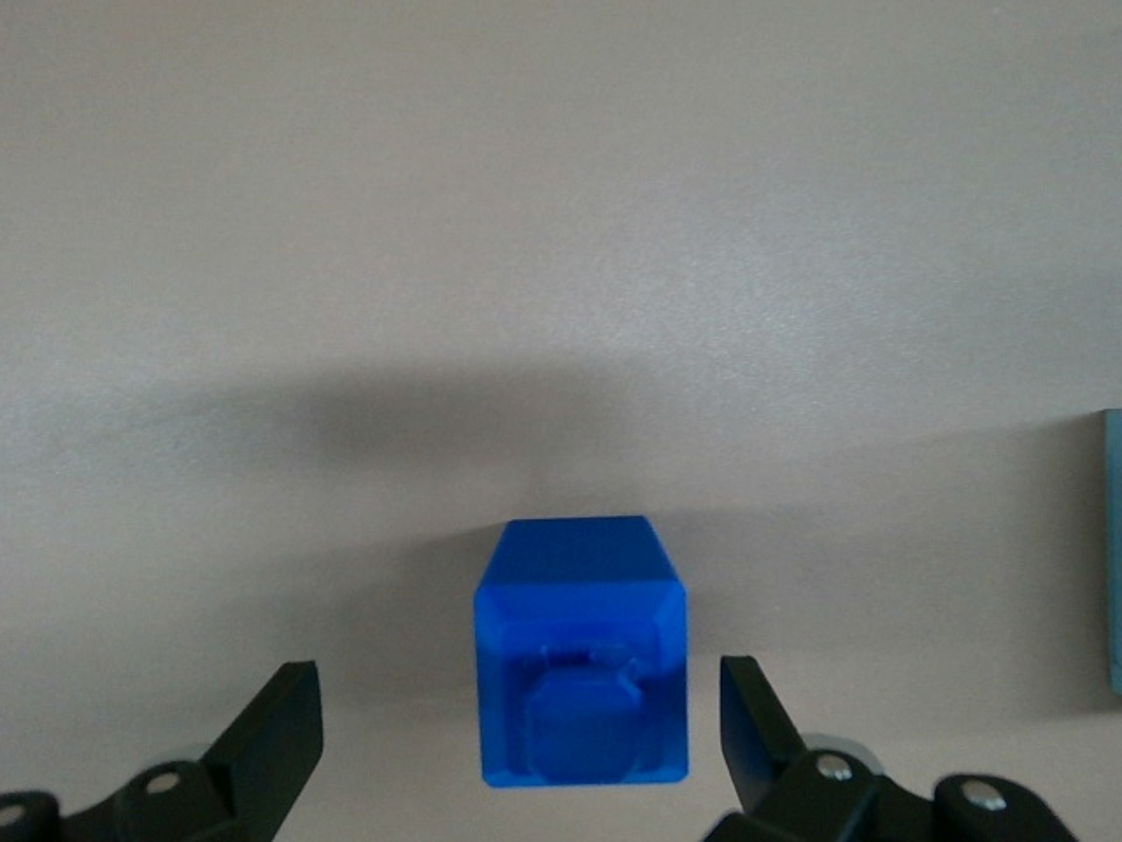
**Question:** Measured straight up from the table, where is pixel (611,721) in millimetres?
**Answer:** 83 mm

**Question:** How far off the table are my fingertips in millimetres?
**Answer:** 59 mm

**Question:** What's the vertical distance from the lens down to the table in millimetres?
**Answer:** 210 mm

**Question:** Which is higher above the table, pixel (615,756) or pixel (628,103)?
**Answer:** Pixel (615,756)

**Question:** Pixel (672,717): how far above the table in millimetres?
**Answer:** 70 mm

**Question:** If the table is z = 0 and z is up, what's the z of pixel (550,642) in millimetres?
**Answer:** 71 mm

